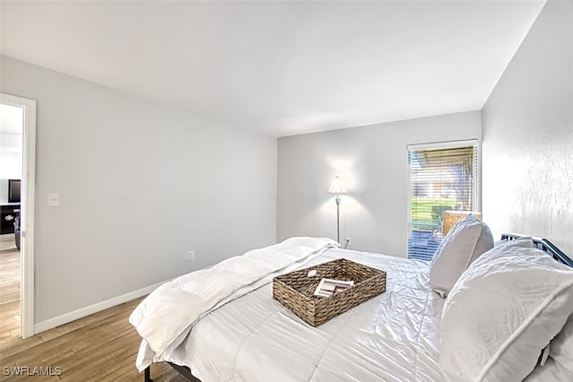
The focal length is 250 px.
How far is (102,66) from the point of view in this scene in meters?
2.20

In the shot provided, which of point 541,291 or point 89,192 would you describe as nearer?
point 541,291

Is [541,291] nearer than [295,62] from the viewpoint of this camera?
Yes

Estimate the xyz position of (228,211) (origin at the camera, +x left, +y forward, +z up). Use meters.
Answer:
(0.92, 4.02, -0.32)

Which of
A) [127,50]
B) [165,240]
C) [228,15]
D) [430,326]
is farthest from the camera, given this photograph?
[165,240]

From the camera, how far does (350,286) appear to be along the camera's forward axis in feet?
4.84

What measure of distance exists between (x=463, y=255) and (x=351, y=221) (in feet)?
8.83

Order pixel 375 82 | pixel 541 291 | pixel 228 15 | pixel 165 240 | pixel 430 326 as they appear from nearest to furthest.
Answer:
pixel 541 291, pixel 430 326, pixel 228 15, pixel 375 82, pixel 165 240

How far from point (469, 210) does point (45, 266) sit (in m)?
4.70

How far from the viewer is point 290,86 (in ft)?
8.36

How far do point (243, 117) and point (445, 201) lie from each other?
307 centimetres

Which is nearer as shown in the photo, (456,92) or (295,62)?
(295,62)

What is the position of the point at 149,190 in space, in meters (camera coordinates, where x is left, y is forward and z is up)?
(1.65, 3.01, 0.01)

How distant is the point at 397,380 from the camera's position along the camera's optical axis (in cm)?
89

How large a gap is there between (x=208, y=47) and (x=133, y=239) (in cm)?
223

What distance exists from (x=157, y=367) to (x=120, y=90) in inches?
105

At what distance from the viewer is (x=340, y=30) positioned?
165 cm

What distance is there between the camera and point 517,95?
1815 mm

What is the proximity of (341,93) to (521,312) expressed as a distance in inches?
96.2

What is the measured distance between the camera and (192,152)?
136 inches

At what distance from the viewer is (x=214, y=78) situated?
2.38 m

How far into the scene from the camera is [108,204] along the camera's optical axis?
8.76 ft

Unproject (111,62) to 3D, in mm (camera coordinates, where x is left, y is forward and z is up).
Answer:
(1475, 2115, 1082)
